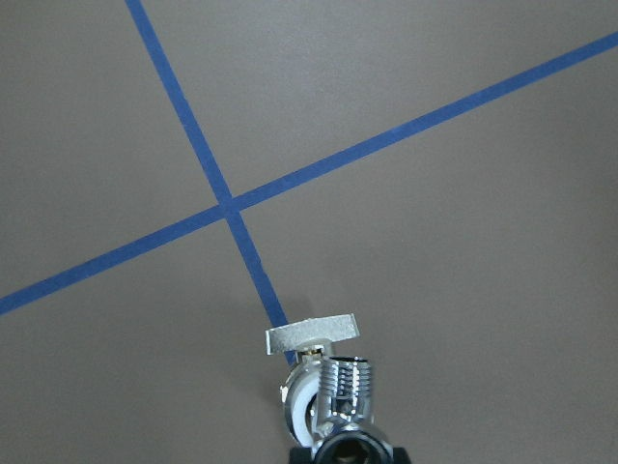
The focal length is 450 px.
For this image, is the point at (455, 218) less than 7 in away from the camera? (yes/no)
no
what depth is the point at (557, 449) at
About 271 mm from the camera.
